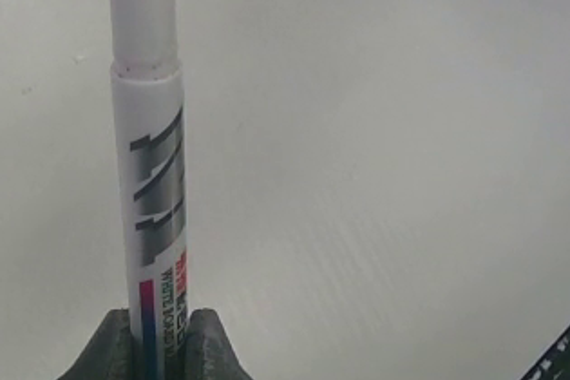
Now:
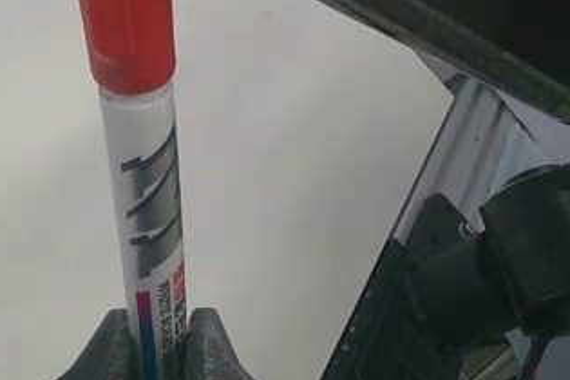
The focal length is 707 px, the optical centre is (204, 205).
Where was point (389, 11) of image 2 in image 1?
moved
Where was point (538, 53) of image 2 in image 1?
moved
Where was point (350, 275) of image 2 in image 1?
out of view
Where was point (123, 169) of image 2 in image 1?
moved
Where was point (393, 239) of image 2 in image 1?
out of view
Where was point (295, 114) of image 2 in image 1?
out of view
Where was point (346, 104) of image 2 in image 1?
out of view
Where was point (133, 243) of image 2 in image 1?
moved
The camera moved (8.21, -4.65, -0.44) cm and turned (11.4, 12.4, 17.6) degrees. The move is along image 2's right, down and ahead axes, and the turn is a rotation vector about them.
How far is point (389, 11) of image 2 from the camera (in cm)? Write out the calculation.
Match in image 1: it moved, so can't triangulate
Depth by eye ≈ 8.6 cm
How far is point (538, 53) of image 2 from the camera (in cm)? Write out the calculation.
Match in image 1: it moved, so can't triangulate
Depth by eye ≈ 9.8 cm
